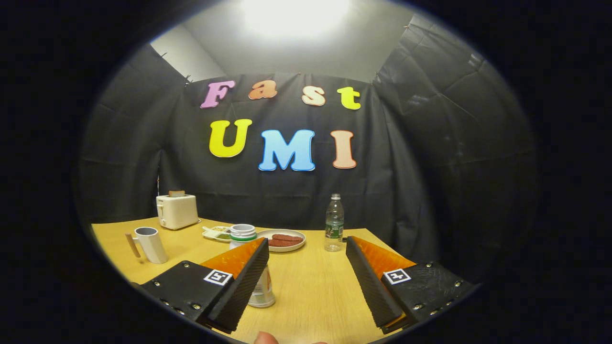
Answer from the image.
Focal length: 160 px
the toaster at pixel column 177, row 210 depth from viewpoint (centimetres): 56.8
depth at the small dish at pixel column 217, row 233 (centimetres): 54.0
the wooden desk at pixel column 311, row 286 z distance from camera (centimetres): 28.7
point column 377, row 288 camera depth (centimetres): 6.1
